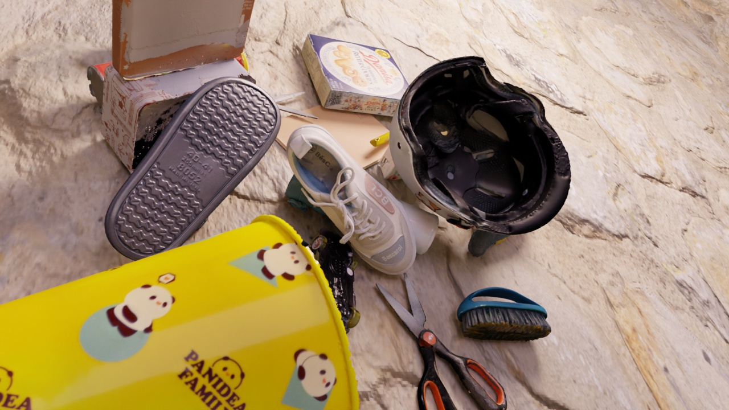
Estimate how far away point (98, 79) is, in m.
0.721
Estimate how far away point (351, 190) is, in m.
0.628
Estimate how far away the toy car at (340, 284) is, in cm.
65.6
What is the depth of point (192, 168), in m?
0.590
